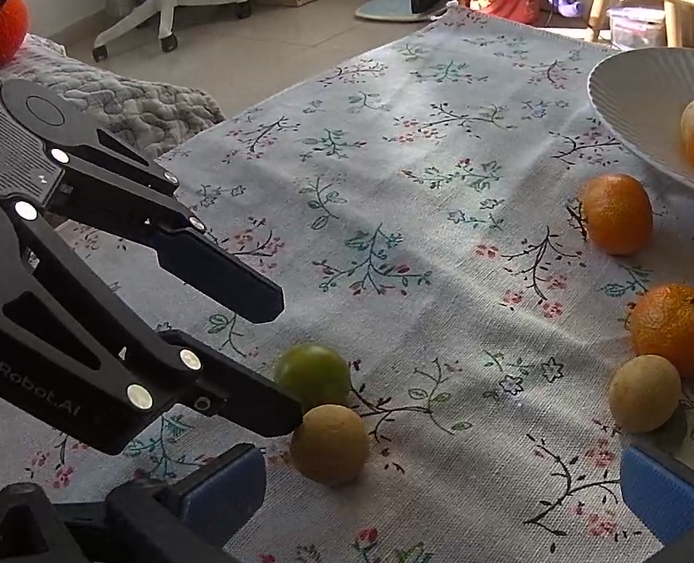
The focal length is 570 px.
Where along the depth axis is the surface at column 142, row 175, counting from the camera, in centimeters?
about 20 cm
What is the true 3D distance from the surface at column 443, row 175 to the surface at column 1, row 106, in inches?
about 9 in
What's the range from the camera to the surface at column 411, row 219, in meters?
about 0.28 m
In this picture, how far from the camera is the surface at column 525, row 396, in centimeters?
about 20 cm
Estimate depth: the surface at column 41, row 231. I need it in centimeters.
about 13 cm
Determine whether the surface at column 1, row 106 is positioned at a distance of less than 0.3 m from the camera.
yes
